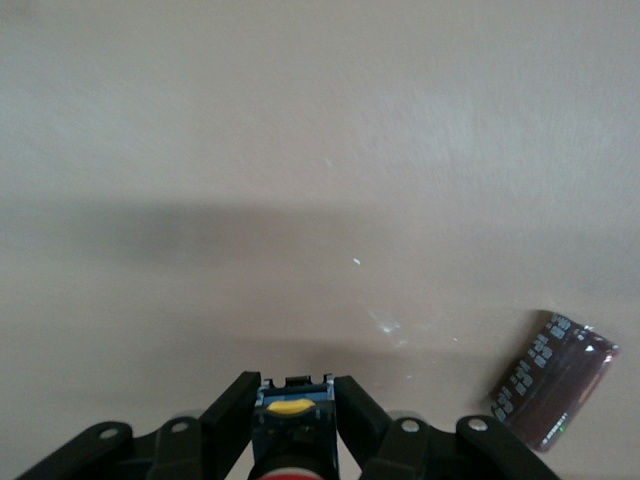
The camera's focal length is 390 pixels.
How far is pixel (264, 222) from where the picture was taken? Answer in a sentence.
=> From the viewpoint of this photo, pixel (264, 222) is 19.1 cm away.
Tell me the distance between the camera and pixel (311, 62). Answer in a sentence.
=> The camera sees pixel (311, 62) at a depth of 17.9 cm.
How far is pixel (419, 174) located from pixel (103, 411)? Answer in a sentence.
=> Pixel (419, 174) and pixel (103, 411) are 20.9 cm apart.
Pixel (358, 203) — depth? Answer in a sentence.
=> The z-distance from the camera to pixel (358, 203) is 18.9 cm.
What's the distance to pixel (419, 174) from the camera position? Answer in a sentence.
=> Relative to the camera, pixel (419, 174) sits at a depth of 18.6 cm.
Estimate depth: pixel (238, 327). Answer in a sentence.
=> The photo places pixel (238, 327) at a depth of 20.0 cm.
